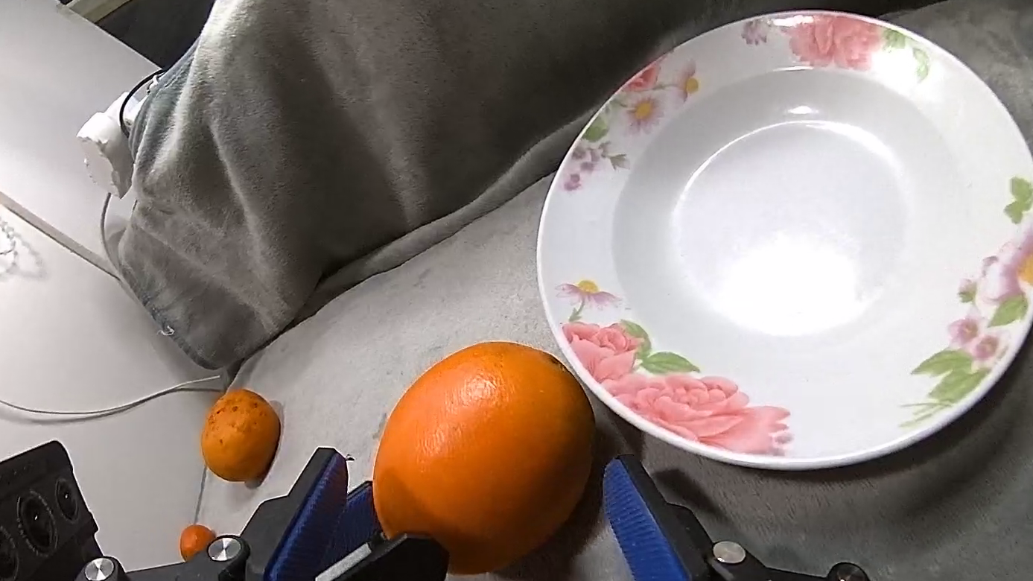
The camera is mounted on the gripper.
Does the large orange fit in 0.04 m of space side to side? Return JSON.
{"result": false}

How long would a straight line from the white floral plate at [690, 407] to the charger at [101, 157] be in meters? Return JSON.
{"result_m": 0.423}

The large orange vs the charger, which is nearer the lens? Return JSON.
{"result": "large orange"}

